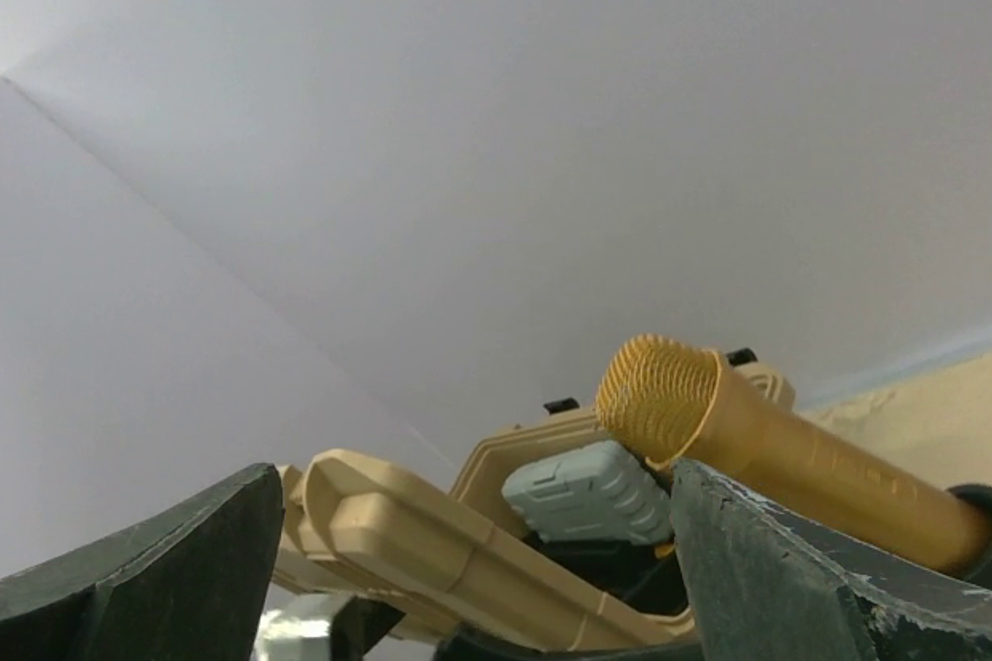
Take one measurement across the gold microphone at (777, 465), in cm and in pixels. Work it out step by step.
Physical size: about 15.9 cm
Endpoints: (610, 364), (955, 573)
Size in pixels = sqrt((955 - 610)^2 + (573 - 364)^2) = 403 px
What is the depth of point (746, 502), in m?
0.11
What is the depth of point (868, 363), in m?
0.72
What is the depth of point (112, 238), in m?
0.88
